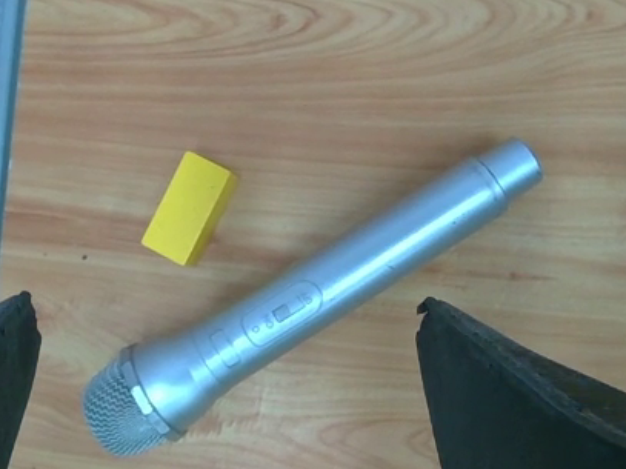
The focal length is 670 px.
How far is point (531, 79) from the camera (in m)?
0.316
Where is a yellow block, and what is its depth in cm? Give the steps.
Pixel: (179, 234)
Edge pixels: (166, 256), (214, 163)
Apparent size = √((214 - 166)² + (256 - 163)²) = 105 px
Physical size ≈ 4.9 cm
Depth = focal length · physical size / apparent size = 670 · 4.9 / 105 = 31.3 cm
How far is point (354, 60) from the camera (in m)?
0.331
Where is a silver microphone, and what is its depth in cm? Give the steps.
Pixel: (156, 389)
Edge pixels: (92, 434), (516, 140)
Apparent size = √((516 - 92)² + (434 - 140)²) = 516 px
Physical size ≈ 23.1 cm
Depth = focal length · physical size / apparent size = 670 · 23.1 / 516 = 30.0 cm
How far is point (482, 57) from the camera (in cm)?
32.0
